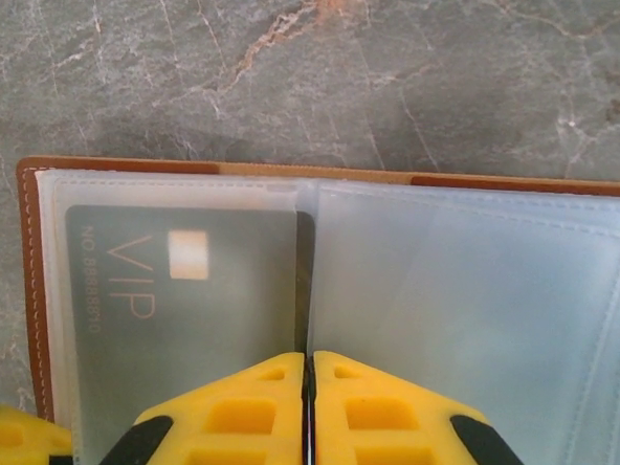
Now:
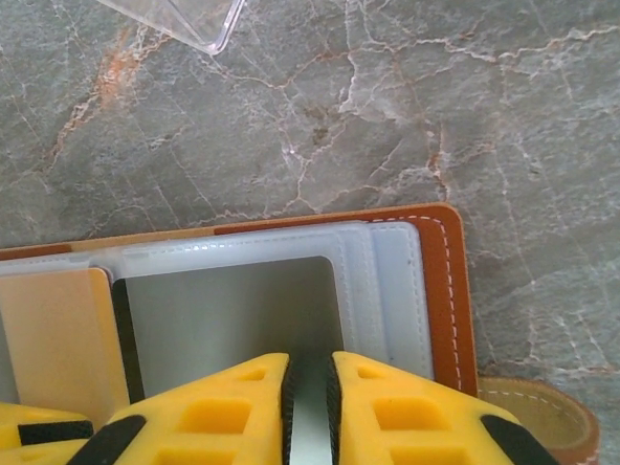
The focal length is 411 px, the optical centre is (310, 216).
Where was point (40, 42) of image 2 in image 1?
out of view
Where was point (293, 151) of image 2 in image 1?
[574, 123]
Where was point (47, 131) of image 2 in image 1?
[234, 42]
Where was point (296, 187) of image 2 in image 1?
[564, 170]
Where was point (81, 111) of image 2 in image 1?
[286, 23]
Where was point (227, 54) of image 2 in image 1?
out of view
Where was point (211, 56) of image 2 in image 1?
out of view
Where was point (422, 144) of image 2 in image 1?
out of view
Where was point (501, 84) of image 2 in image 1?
out of view
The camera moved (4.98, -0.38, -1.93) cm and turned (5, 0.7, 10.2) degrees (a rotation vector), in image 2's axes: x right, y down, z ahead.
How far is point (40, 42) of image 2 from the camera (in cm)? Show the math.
In image 1: out of view, so can't triangulate
Depth by eye ≈ 11.2 cm
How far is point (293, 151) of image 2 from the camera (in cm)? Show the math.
In image 1: (574, 123)
Lens distortion: small
With the camera's turn undone = (574, 123) rotated by (-5, -0.7, -10.2) degrees = (545, 117)
Parallax in x = 545 − 293 = 252 px
Pixels from centre = 545 − 310 = 235 px
Depth = (focal length × move right − pixels from centre × move ahead) ÷ parallax = (411 × 4.98 − 235 × (-1.93)) ÷ 252 = (2046.78 − (-453.55)) ÷ 252 = 2500.33 ÷ 252 = 9.9 cm
